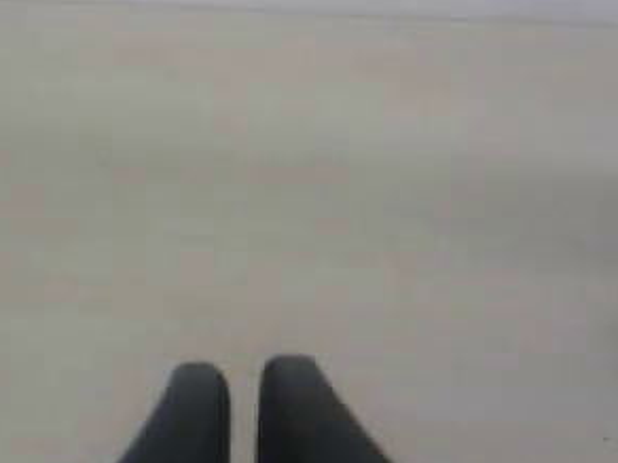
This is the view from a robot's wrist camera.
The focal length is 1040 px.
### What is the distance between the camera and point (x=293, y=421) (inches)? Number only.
3.9

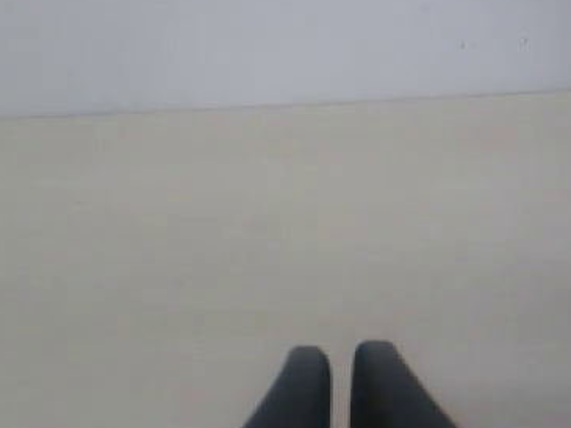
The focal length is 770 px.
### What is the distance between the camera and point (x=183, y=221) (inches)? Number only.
21.6

